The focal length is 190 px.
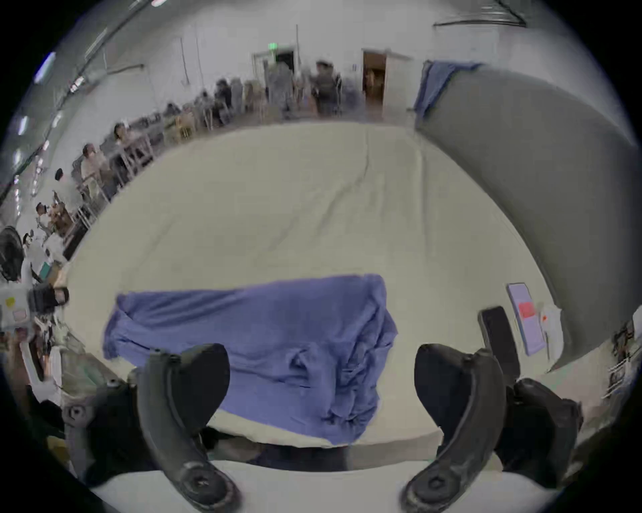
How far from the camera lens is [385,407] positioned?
197 millimetres

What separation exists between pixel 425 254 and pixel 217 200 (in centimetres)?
56.3

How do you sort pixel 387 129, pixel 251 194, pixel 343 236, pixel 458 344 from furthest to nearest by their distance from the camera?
pixel 387 129 > pixel 251 194 > pixel 343 236 > pixel 458 344

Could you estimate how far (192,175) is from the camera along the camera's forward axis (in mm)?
642

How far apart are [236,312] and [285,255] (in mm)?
140

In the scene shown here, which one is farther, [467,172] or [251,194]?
[467,172]

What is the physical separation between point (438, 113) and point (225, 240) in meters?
1.141

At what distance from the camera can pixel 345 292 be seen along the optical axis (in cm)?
29.0

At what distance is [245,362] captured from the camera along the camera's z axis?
23.0 cm

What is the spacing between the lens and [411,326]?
0.268 meters

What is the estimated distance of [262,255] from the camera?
362mm

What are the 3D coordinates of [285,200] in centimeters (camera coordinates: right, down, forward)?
(-9.1, -14.5, 47.2)

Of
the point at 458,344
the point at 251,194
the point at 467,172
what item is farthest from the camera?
the point at 467,172

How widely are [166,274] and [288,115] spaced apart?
4158mm

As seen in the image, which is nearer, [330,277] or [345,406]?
[345,406]

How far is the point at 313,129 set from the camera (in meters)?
0.924

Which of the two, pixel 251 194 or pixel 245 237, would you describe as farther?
pixel 251 194

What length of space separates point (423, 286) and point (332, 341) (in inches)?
7.54

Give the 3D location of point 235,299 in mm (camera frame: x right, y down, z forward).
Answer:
(-143, 71, 294)

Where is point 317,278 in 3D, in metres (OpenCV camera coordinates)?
(-0.005, 0.037, 0.325)

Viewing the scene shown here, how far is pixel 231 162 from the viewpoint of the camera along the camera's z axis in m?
0.668

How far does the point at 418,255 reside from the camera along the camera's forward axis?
1.157 feet

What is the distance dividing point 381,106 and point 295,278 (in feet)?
23.924
